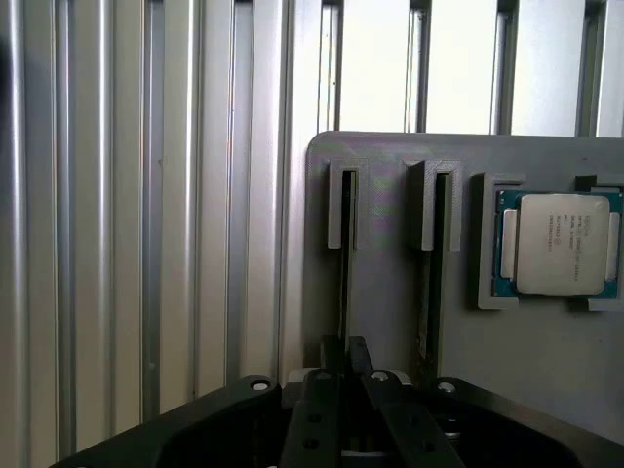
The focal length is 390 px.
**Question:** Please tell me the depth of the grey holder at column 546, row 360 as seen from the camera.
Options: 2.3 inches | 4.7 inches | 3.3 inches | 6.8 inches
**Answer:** 6.8 inches

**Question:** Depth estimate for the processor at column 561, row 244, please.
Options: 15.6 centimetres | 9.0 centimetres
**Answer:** 15.6 centimetres

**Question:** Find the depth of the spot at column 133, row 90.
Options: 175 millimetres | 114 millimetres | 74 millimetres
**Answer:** 175 millimetres

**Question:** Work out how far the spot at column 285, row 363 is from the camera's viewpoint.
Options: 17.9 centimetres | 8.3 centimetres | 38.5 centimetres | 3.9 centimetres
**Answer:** 17.9 centimetres

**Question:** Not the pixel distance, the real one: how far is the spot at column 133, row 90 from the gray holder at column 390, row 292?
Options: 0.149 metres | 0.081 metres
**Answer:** 0.149 metres

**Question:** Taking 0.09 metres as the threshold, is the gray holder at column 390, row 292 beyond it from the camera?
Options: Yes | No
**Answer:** Yes

